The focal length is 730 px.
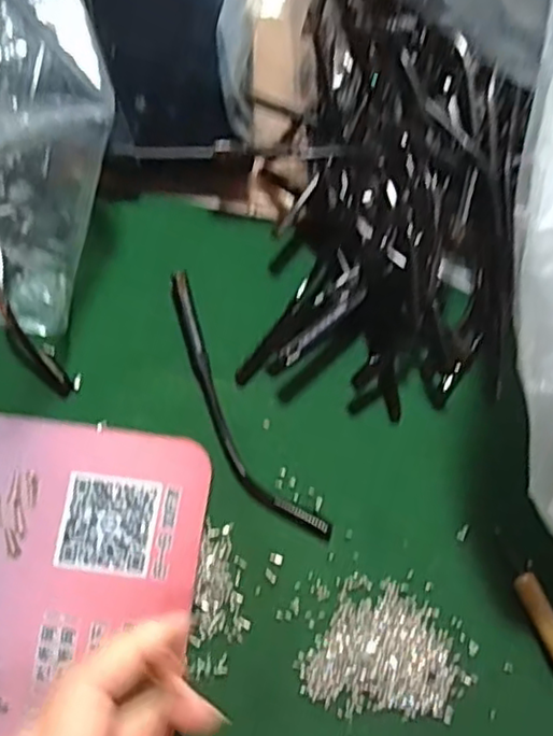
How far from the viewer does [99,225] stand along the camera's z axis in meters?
0.34

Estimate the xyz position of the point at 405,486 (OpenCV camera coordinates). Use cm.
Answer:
(5.5, 5.2, 31.7)

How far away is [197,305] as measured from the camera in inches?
13.14

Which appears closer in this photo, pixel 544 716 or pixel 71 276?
pixel 544 716

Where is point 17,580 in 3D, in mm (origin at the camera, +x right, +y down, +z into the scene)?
(-106, 87, 288)

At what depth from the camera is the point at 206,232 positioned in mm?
349

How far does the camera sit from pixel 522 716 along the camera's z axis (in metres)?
0.29

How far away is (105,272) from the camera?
1.106 ft

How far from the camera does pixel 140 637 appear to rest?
0.22 m

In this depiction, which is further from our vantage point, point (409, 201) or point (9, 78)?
point (409, 201)

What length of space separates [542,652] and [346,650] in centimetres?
8.0

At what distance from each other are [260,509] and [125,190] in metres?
0.16

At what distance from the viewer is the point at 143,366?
324mm

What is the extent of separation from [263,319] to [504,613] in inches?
6.41

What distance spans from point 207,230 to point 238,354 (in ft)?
0.21

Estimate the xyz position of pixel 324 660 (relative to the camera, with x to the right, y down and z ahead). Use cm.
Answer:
(1.9, 11.8, 29.0)

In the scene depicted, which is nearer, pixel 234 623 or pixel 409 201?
pixel 234 623

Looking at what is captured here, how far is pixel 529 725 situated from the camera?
11.38 inches

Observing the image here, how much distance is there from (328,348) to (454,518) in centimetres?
9.2

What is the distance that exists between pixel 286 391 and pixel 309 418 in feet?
0.05

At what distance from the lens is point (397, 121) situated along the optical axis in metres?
0.33
